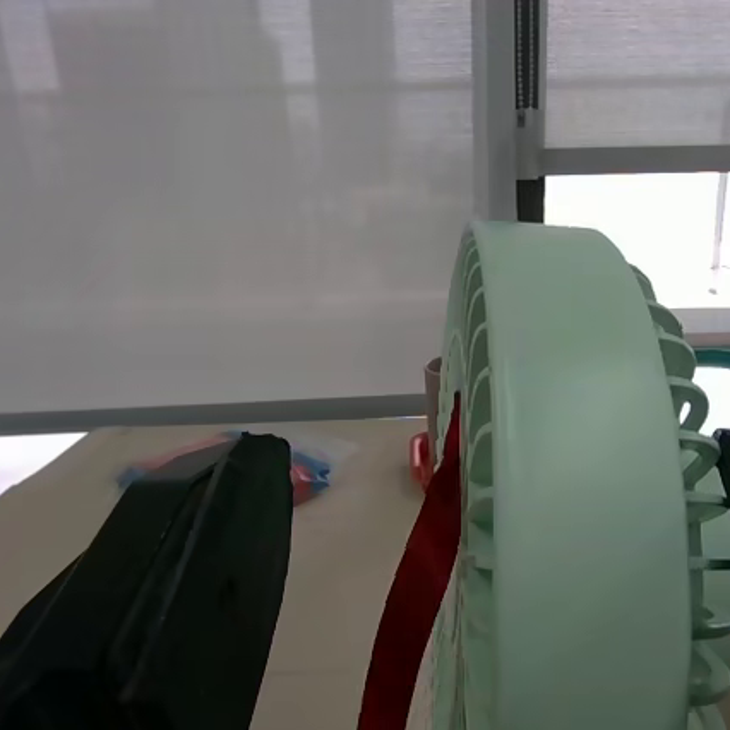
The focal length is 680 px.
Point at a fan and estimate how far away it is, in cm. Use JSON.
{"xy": [581, 681], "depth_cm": 6.9}
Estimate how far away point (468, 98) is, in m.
0.73
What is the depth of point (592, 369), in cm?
7.9
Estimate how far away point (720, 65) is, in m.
0.74
